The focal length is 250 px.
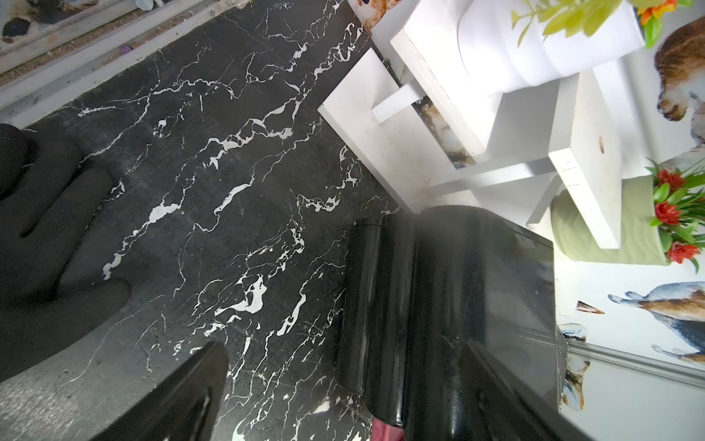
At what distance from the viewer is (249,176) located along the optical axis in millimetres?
292

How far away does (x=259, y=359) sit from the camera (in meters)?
0.277

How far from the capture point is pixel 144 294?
0.755 feet

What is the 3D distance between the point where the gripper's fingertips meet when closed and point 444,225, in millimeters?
166

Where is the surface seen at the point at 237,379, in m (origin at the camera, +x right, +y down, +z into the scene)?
(-0.114, 0.164, 0.263)

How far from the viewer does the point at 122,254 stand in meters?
0.225

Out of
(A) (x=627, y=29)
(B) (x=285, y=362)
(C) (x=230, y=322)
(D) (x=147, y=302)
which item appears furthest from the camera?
(B) (x=285, y=362)

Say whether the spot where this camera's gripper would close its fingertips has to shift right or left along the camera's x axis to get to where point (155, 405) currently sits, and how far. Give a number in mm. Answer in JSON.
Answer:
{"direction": "left", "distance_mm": 46}

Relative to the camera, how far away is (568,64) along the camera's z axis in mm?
214

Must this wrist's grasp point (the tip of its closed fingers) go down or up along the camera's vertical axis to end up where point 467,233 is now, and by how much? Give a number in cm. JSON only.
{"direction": "up", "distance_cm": 3.5}

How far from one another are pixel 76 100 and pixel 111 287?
162 millimetres

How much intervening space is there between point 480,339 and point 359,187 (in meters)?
0.239

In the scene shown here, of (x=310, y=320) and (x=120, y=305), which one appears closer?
(x=120, y=305)

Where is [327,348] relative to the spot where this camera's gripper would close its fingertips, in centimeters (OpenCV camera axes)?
(-2.3, 11.3, 22.7)

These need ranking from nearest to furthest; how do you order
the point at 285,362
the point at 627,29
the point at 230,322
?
1. the point at 627,29
2. the point at 230,322
3. the point at 285,362

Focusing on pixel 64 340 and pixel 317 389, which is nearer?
pixel 64 340

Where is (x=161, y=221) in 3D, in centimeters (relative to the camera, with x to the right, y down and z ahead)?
(-18.0, 0.5, 24.3)

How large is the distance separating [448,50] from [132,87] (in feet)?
1.044

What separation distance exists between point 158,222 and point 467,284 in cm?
29.1

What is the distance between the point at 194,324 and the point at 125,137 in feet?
0.597

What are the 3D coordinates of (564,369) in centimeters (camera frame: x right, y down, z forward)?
(64.4, 42.4, 72.1)

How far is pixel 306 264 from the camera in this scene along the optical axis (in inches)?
12.55

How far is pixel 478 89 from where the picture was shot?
0.909 feet

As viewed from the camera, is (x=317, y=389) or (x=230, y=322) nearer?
(x=230, y=322)

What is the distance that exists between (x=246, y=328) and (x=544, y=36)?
37.9cm

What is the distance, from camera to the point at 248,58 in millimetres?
307

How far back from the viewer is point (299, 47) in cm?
34.7
